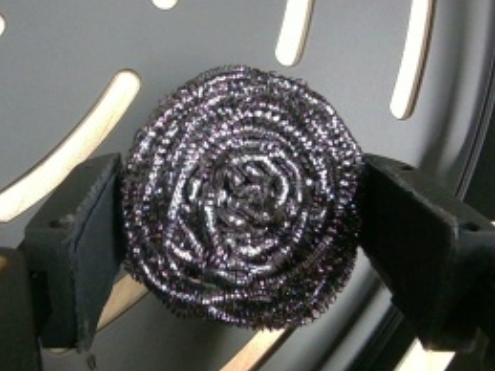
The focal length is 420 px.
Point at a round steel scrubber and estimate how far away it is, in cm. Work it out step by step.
Location: (245, 165)
Edge pixels: (232, 324), (250, 67)
Span in the image = sqrt((250 - 232)**2 + (324 - 67)**2) = 258 px
Real span ~ 5.1 cm
Depth = focal length * real span / span in the image = 420 * 5.1 / 258 = 8.3 cm
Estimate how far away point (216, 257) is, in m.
0.079
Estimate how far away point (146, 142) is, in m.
0.081
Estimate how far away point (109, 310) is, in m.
0.121
